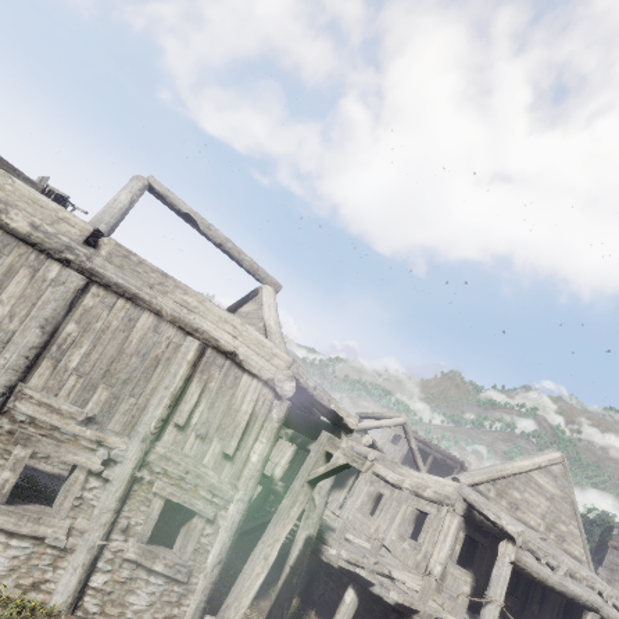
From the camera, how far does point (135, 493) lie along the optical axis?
27.1 feet

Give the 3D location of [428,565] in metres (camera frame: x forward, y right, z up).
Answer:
(11.97, 3.42, -7.40)

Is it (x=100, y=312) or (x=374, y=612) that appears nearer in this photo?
(x=100, y=312)

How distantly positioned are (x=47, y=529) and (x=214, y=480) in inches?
113

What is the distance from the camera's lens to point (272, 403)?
9.80m

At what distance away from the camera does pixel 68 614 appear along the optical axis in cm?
740

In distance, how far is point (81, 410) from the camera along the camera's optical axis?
7.89 metres

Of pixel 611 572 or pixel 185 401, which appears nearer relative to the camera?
pixel 185 401

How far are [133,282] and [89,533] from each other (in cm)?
451

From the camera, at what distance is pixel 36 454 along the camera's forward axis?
15490 millimetres

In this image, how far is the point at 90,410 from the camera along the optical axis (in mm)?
8026

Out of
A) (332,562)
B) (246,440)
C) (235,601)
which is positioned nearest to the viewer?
(235,601)

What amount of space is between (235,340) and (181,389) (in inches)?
58.4

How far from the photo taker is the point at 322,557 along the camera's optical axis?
40.0ft

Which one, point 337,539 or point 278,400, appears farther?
point 337,539

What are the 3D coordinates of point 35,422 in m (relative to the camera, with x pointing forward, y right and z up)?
(7.56, -4.53, -1.93)

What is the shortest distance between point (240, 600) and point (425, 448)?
32174mm

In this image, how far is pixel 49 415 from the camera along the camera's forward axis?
7643mm

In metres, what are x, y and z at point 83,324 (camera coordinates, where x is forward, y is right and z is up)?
(8.07, -3.92, -0.31)

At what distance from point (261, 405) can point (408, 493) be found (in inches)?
306

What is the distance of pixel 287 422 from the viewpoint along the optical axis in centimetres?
1262

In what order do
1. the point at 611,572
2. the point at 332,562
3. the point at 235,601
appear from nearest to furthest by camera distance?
the point at 235,601 < the point at 332,562 < the point at 611,572

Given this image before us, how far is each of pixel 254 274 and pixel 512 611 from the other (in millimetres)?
13855
